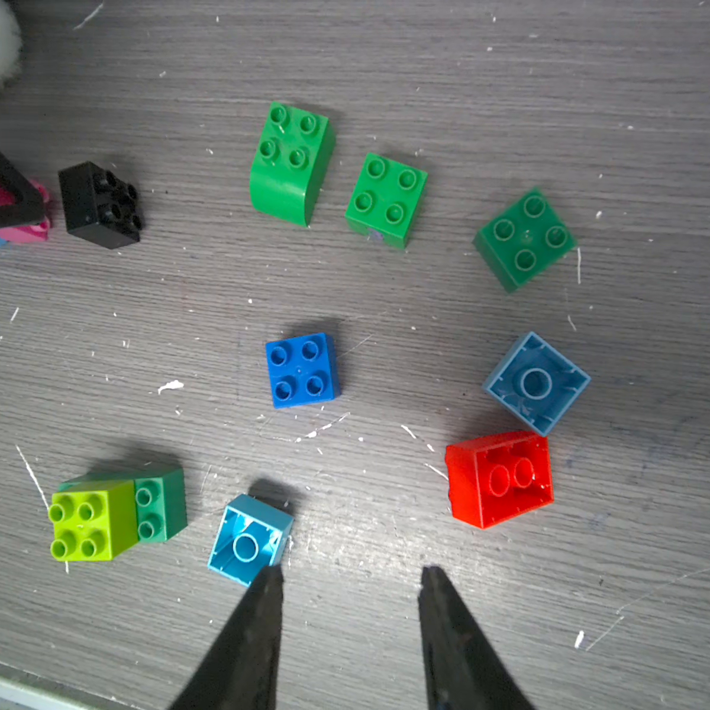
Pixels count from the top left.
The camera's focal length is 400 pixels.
(1) Viewed in portrait after an anticlockwise quarter-turn, does the blue square located at x=535, y=380 lie toward the top or bottom?
Solution: top
(2) Someone told to hand over the left one of the blue square located at x=535, y=380 and the green brick located at x=389, y=186, as seen in this photo, gives the blue square located at x=535, y=380. Was that wrong?
Solution: yes
(3) Picture this frame reflected across its horizontal center line. On which side of the green brick located at x=389, y=186, left or right, does the blue brick located at x=255, y=528 land?
Solution: left
